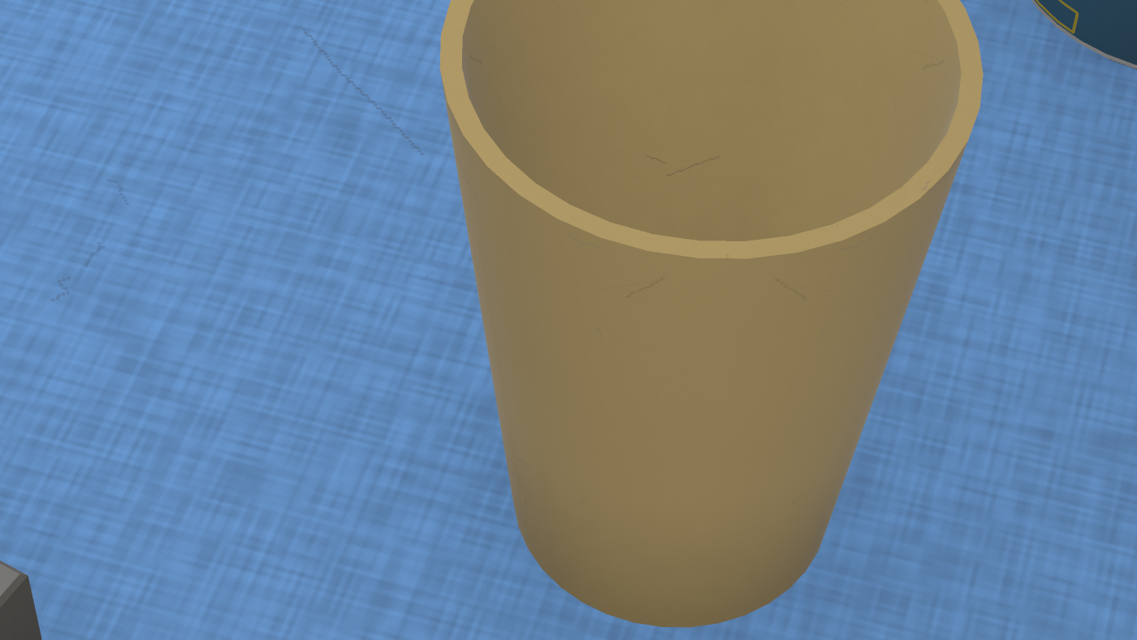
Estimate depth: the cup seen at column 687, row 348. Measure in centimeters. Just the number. 37.6
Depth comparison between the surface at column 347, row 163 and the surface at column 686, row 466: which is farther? surface at column 347, row 163
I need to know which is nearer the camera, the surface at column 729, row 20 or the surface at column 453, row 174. surface at column 729, row 20
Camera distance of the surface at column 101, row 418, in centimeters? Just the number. 46.8
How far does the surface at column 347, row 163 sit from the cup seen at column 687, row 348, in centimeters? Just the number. 14.6
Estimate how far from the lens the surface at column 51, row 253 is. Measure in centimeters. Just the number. 49.1
